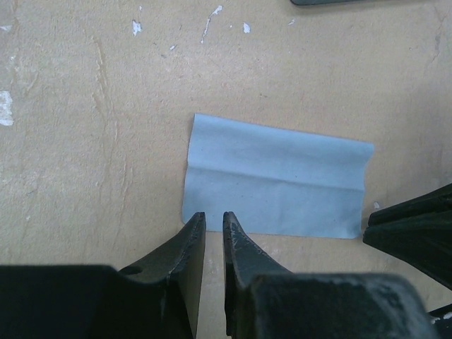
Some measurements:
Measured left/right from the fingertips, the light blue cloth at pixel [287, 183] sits 5 centimeters right.
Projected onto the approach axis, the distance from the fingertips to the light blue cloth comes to 4 centimeters.
